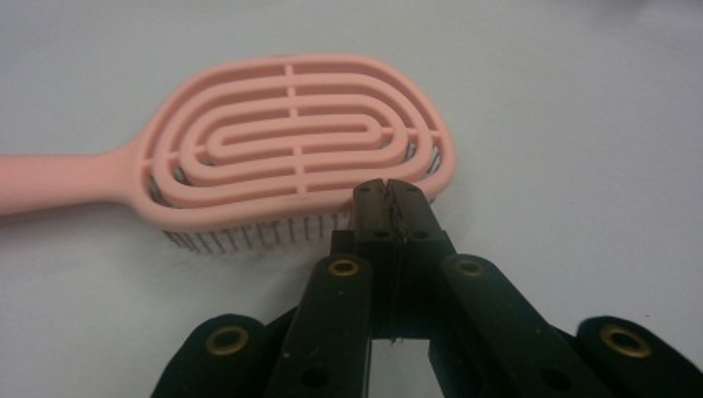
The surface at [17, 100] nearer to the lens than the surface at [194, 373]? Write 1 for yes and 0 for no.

0

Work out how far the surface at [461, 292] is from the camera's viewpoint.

I'd estimate 2.6 inches.

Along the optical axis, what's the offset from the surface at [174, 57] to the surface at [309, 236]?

Estimated -2.7 inches.

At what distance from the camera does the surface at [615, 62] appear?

Its depth is about 8.3 inches.

